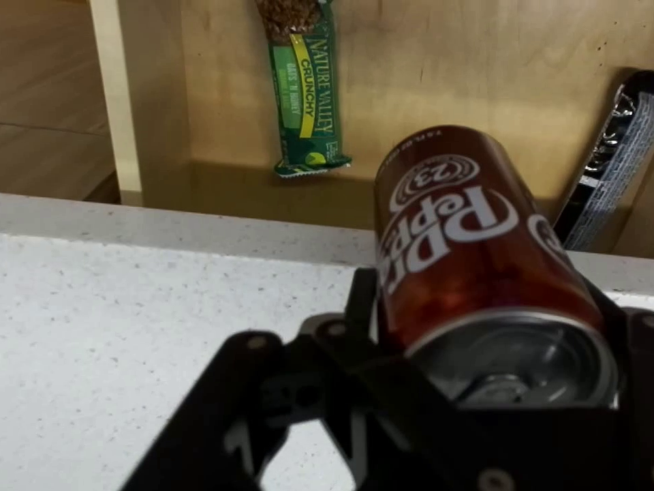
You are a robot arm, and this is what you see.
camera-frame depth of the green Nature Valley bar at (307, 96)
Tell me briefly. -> Estimated at 32.3 cm.
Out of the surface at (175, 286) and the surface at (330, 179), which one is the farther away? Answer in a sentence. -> My answer is the surface at (330, 179).
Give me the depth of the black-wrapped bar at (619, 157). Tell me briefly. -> Depth: 33.0 cm.
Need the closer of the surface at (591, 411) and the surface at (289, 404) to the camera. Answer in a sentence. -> The surface at (591, 411) is the nearer one.
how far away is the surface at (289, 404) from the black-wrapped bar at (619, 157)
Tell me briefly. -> About 31.9 cm apart.
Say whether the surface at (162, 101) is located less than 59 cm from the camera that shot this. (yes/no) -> yes
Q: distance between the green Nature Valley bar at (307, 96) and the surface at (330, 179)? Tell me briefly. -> Roughly 7.5 cm in a straight line.
